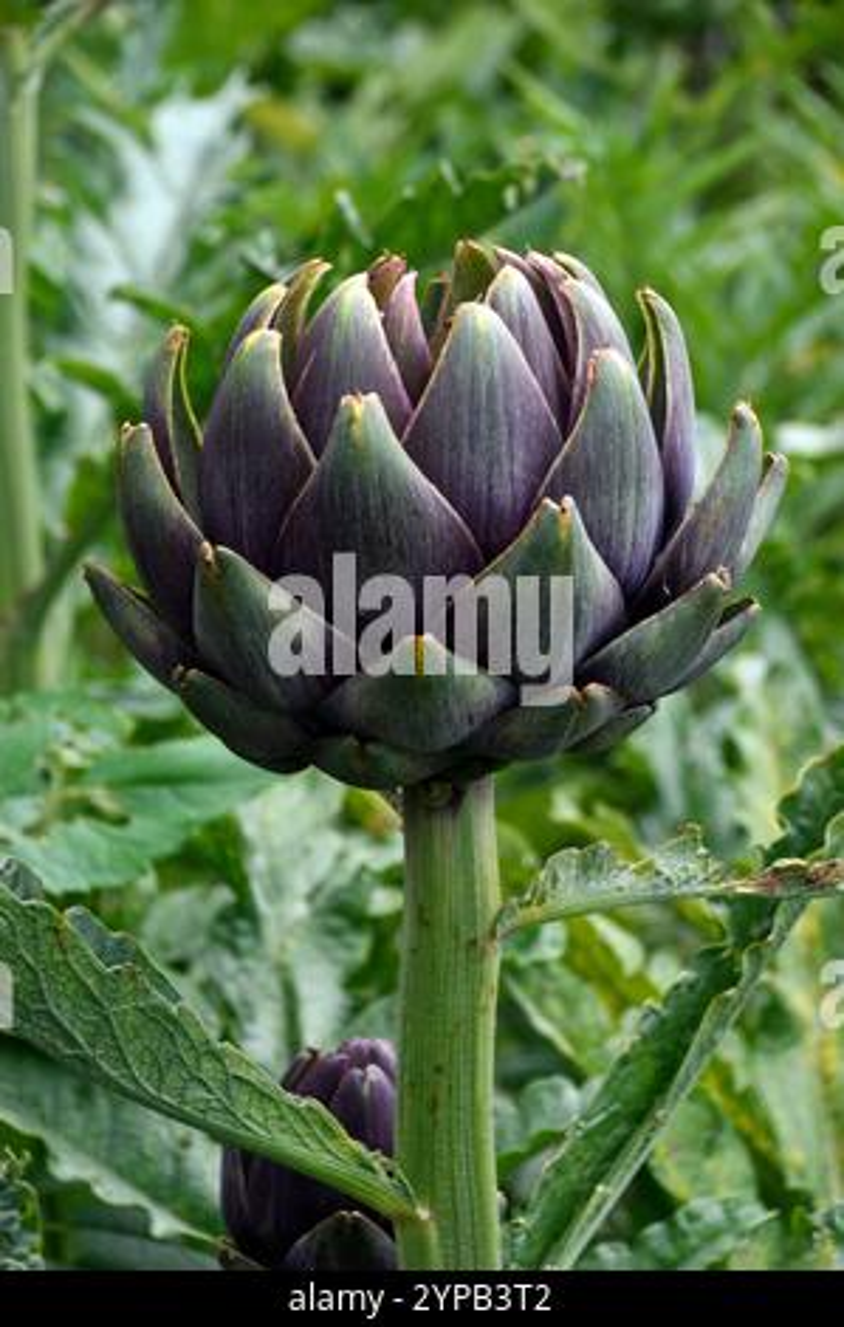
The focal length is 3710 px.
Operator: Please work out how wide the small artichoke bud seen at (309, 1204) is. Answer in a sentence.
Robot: The width of the small artichoke bud seen at (309, 1204) is 3.6cm.
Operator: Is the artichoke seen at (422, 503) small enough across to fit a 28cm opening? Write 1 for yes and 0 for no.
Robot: 1
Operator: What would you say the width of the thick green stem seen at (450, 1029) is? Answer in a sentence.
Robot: A gripper closing on the thick green stem seen at (450, 1029) needs an opening of about 1.5cm.
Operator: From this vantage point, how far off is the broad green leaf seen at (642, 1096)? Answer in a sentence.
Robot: Measured from the camera, the broad green leaf seen at (642, 1096) is 71.7cm away.
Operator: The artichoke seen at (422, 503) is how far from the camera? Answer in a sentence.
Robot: The z-distance from the camera to the artichoke seen at (422, 503) is 62.2cm.
